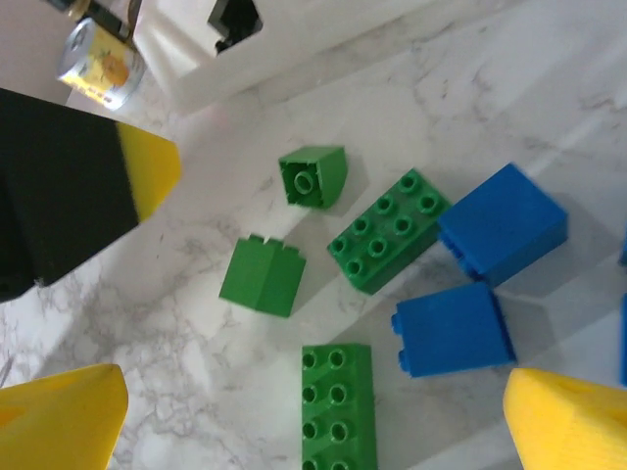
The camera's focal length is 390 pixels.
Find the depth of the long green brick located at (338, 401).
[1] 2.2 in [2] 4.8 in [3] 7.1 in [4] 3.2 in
[3] 7.1 in
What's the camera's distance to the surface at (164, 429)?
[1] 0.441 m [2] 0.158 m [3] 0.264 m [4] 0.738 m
[3] 0.264 m
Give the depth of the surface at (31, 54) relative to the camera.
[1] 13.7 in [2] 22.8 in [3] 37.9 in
[2] 22.8 in
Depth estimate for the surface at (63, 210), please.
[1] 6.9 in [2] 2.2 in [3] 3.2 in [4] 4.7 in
[4] 4.7 in
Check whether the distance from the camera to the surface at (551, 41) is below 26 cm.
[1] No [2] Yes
[2] Yes
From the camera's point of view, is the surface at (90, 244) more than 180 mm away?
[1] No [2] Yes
[1] No
